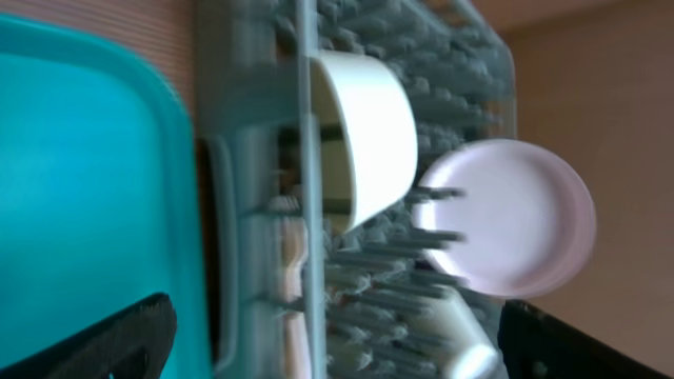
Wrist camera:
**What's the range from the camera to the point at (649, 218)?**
67.6 cm

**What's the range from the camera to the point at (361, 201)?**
18.9 cm

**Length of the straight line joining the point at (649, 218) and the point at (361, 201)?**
78.1 cm

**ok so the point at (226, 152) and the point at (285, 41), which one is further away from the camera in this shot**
the point at (226, 152)

